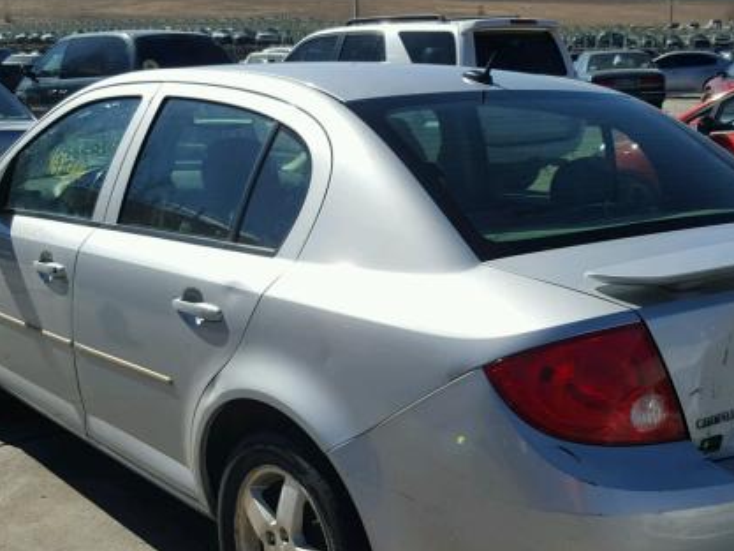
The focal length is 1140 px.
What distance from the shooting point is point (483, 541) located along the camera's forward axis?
2.46 m

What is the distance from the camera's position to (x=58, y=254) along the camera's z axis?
13.2 ft

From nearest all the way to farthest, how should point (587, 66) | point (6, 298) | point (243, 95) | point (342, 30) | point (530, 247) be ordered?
point (530, 247) < point (243, 95) < point (6, 298) < point (342, 30) < point (587, 66)

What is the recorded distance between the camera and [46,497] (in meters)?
4.56

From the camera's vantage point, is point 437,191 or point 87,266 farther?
point 87,266

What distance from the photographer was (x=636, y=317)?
246 cm

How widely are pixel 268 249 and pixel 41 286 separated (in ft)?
4.33

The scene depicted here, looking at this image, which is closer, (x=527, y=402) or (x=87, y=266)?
(x=527, y=402)

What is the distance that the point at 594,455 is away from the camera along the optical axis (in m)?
2.38

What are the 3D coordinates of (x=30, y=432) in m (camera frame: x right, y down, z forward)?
(-1.55, 0.73, 5.35)

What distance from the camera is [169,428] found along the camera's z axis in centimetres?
349

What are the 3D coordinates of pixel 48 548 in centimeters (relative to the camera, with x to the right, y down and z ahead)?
(-113, 97, 409)

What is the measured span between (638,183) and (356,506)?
1.32 metres

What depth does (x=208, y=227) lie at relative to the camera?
11.2ft

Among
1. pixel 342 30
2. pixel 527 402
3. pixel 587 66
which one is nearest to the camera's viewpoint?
pixel 527 402

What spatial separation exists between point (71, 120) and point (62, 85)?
38.3 feet

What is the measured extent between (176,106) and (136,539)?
157cm

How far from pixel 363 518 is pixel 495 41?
8680 millimetres

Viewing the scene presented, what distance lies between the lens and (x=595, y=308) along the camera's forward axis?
248 centimetres

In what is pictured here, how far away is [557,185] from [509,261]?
599 millimetres

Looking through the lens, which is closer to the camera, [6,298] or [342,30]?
[6,298]

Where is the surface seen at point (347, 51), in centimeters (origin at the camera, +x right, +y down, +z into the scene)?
(-19, -226, 1171)

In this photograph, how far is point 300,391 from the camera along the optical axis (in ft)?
9.35
